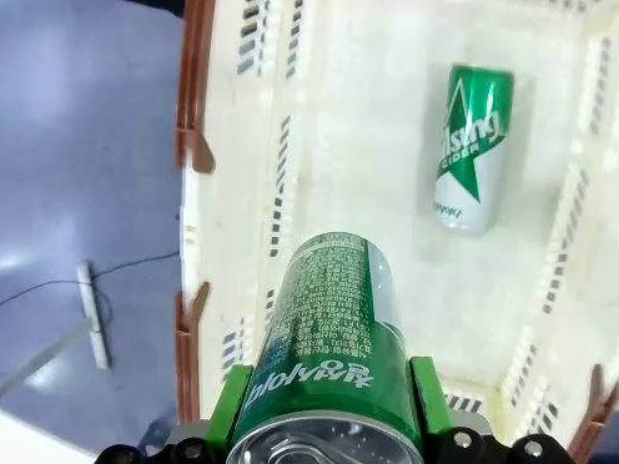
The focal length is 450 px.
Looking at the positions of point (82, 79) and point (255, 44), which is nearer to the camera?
point (255, 44)

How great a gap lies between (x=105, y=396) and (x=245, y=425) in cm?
203.9

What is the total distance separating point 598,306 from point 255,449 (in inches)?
8.89

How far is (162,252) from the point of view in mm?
1491

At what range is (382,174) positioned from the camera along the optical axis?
0.397 metres

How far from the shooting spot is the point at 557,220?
34.8 centimetres

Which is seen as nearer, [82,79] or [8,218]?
[82,79]

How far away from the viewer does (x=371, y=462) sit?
9.9 centimetres

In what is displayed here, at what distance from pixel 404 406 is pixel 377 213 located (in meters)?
0.311

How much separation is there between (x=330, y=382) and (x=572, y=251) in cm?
27.2

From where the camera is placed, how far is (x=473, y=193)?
0.330 meters

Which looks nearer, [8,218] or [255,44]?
[255,44]

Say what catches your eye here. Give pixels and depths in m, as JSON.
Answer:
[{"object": "held green can", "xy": [332, 367], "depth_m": 0.110}]

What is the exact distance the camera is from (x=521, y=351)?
0.387 m

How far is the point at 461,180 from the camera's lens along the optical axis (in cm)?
33.1

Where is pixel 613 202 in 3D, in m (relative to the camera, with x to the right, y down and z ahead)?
(0.186, -0.021, 0.235)

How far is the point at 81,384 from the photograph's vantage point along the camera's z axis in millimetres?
1829

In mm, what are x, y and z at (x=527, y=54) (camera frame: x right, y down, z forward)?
(180, -152, 331)
